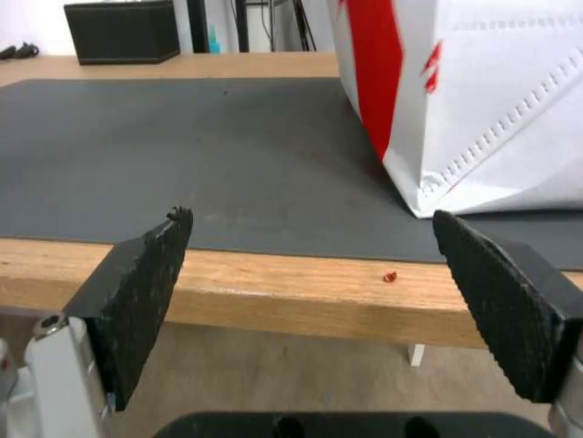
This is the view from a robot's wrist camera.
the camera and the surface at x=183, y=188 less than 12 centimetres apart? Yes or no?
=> no
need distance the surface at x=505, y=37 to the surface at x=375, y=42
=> about 87 millimetres
